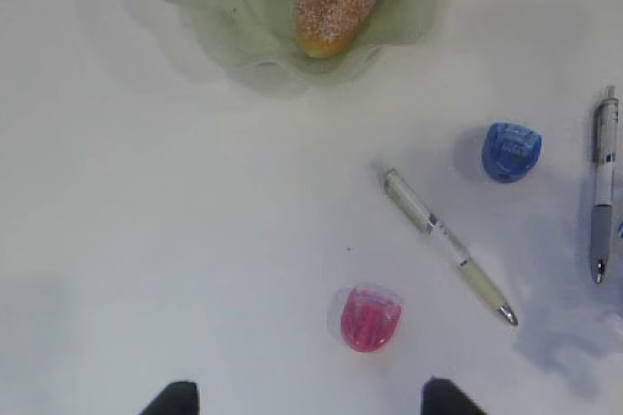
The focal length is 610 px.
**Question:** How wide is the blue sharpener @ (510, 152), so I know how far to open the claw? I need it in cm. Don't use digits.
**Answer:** four centimetres

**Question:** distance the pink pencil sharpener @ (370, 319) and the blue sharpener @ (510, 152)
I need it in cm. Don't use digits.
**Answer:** fifteen centimetres

